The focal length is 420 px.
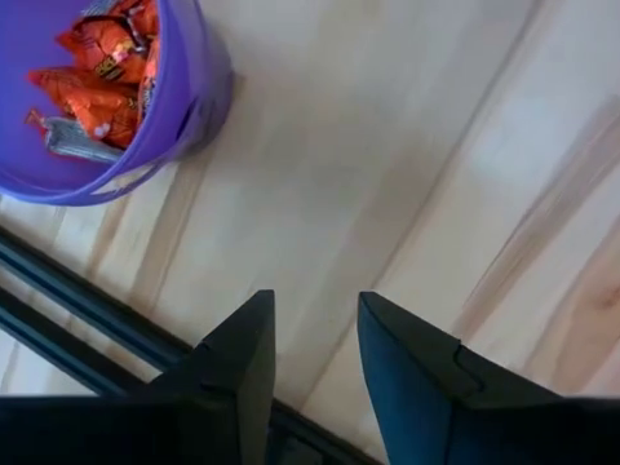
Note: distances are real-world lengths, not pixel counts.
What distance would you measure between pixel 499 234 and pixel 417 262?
5.2 cm

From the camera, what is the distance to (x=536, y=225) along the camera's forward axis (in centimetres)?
26.2

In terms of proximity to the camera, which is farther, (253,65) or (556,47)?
(253,65)

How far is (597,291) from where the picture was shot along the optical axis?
0.856 ft

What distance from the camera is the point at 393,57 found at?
262 mm

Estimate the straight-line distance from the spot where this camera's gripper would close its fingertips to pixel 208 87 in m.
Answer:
0.173

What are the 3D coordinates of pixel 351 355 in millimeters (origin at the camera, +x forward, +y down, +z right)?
(300, 88, 29)

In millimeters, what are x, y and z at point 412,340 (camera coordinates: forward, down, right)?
(78, 20, 19)

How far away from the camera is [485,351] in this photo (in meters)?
0.281

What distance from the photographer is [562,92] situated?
247mm

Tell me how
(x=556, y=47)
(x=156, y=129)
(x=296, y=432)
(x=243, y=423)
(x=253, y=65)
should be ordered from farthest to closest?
(x=296, y=432)
(x=253, y=65)
(x=556, y=47)
(x=156, y=129)
(x=243, y=423)

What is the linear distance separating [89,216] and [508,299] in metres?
0.313

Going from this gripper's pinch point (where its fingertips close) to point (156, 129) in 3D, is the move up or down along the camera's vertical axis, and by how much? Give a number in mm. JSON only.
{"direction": "up", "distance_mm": 68}

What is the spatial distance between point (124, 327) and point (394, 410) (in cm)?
28.5

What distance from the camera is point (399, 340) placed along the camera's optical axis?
0.078 meters

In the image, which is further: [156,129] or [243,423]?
[156,129]

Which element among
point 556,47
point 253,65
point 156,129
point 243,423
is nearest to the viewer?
point 243,423

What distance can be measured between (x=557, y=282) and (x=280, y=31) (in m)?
0.234

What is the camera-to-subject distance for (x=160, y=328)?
32.7 centimetres

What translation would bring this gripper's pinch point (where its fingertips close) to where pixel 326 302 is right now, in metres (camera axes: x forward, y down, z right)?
(0.188, 0.030, 0.009)

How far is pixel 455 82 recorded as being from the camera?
257mm

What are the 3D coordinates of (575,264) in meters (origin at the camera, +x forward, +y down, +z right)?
(0.261, 0.019, 0.159)

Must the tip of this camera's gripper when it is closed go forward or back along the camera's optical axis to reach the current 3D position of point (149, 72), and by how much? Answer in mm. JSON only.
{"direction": "forward", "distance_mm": 109}

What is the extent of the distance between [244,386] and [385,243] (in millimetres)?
229

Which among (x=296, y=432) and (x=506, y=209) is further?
(x=296, y=432)

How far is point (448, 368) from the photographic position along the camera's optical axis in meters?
0.068

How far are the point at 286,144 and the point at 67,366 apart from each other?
0.257m
